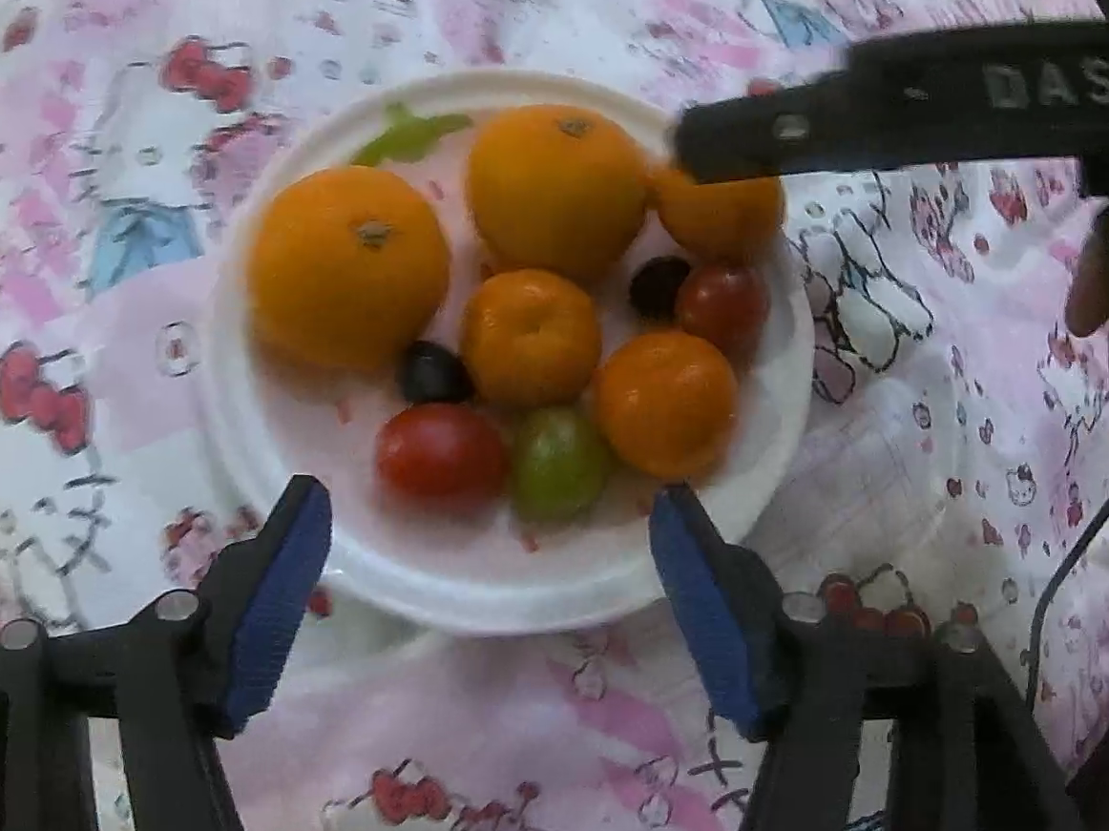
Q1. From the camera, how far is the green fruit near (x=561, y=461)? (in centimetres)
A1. Depth: 16.4 cm.

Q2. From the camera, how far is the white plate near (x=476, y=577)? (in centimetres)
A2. Depth: 15.4 cm.

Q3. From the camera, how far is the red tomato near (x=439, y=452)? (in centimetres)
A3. Depth: 16.0 cm.

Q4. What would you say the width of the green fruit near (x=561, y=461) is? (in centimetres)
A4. roughly 3.0 cm

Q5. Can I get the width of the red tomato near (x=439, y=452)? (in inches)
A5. Just about 1.5 in.

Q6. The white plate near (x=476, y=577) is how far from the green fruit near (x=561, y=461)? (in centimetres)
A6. approx 4.1 cm

